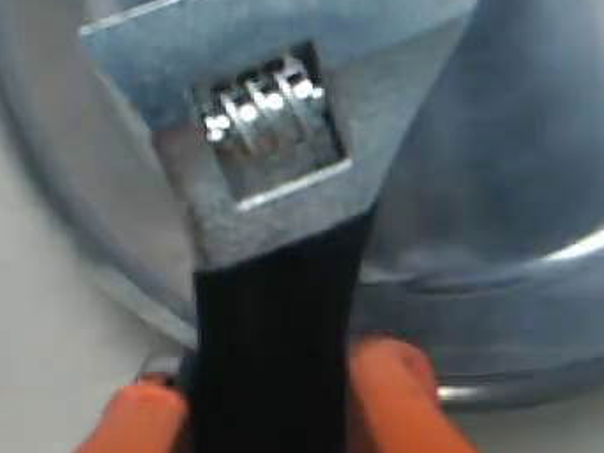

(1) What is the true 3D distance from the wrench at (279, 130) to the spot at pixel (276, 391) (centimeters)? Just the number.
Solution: 3.2
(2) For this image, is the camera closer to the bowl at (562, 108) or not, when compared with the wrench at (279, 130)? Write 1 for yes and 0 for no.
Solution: 0
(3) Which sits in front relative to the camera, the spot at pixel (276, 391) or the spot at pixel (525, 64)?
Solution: spot at pixel (276, 391)
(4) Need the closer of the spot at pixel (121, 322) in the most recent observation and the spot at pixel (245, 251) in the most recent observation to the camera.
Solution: spot at pixel (245, 251) in the most recent observation
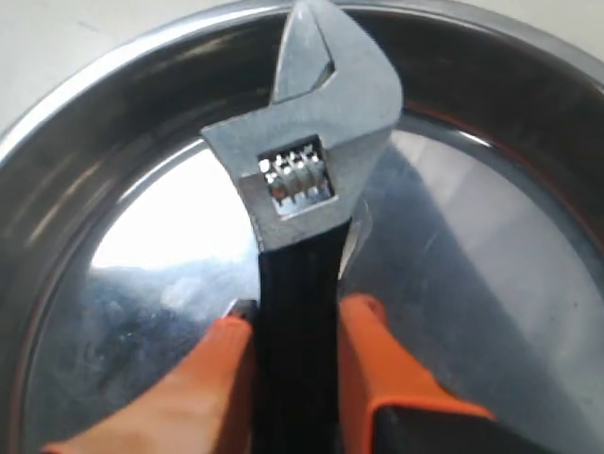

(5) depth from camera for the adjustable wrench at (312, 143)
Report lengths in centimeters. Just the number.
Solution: 9.4
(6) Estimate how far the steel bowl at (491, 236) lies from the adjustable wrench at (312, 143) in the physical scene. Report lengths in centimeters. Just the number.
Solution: 7.0
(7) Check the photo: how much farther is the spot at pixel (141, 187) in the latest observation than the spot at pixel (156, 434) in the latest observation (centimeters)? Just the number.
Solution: 8.7
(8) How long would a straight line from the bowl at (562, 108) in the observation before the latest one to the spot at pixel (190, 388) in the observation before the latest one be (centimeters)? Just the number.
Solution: 13.9
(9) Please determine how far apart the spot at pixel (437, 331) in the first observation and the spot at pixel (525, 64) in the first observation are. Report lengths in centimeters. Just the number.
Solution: 6.8
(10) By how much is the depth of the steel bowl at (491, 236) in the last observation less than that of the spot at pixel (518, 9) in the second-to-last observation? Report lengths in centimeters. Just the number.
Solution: 7.3
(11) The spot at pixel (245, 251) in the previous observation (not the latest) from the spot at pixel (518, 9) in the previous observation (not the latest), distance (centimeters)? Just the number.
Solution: 13.4
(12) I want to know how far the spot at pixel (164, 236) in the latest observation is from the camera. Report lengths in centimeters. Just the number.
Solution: 14.4
